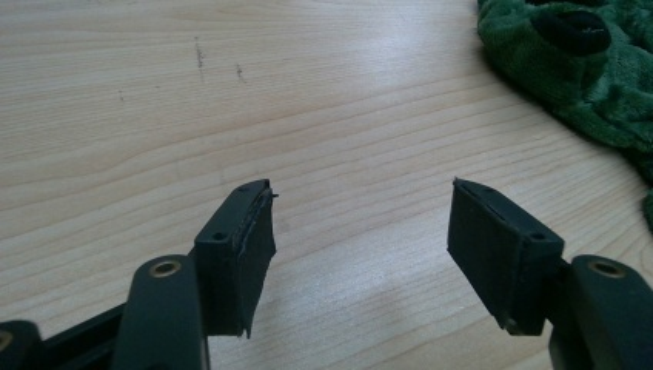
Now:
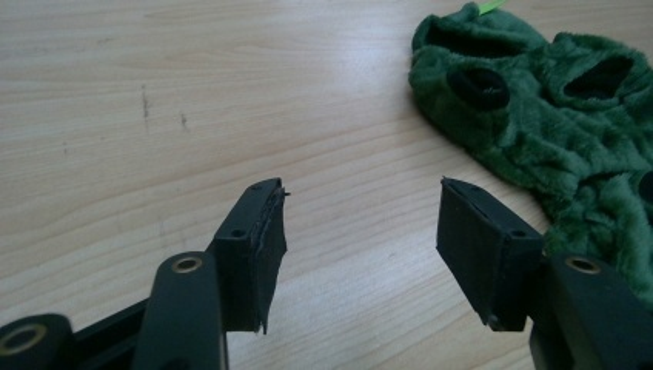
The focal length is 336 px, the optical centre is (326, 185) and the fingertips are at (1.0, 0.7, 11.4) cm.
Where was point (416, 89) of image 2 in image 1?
[491, 40]
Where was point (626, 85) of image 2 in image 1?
out of view
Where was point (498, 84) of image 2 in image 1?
[597, 24]
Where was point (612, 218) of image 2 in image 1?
out of view
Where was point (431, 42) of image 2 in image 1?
out of view
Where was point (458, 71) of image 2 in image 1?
[545, 14]
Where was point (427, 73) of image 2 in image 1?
[503, 21]
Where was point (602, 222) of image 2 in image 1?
out of view
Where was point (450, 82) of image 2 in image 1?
[536, 26]
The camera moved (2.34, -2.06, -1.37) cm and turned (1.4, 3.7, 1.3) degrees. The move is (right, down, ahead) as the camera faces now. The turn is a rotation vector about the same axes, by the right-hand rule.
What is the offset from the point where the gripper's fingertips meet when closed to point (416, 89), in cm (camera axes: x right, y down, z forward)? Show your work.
Same point in image 1: (491, 40)
Lens distortion: small
Corrected for the turn = (491, 40) rotated by (-1.4, -3.7, -1.3) degrees = (460, 50)
Parallax in x = 460 − 416 = 44 px
Pixels from centre = 460 − 326 = 134 px
Depth = (focal length × move right − pixels from centre × move ahead) ÷ parallax = (336 × 2.34 − 134 × (-1.37)) ÷ 44 = (786.24 − (-183.58)) ÷ 44 = 969.82 ÷ 44 = 22.0 cm
Right of the camera = (x − centre x) × depth ÷ focal length = (416 − 326) × 22.0 ÷ 336 = 5.9 cm
Down from the camera = (y − centre y) × depth ÷ focal length = (89 − 185) × 22.0 ÷ 336 = -6.3 cm
Offset = (right, down, depth) − fingertips = (5.9, -6.3, 22.0) − (1.0, 0.7, 11.4) = (4.9, -7.0, 10.6) cm
Between the fingers? no
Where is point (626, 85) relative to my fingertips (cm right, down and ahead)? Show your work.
Same point in image 1: out of view, so can't triangulate
Estimated depth ≈ 22.4 cm
Right of the camera ≈ 20.2 cm
Down from the camera ≈ -6.7 cm
Offset = (right, down, depth) − fingertips = (20.2, -6.7, 22.4) − (1.0, 0.7, 11.4) = (19.2, -7.4, 11.0) cm
Between the fingers? no
